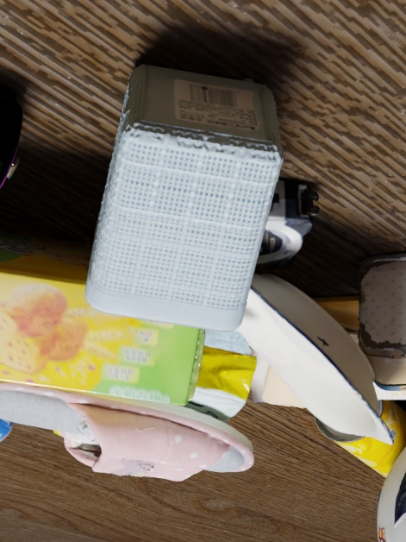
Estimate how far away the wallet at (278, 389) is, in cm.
67.4
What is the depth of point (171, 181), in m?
0.384
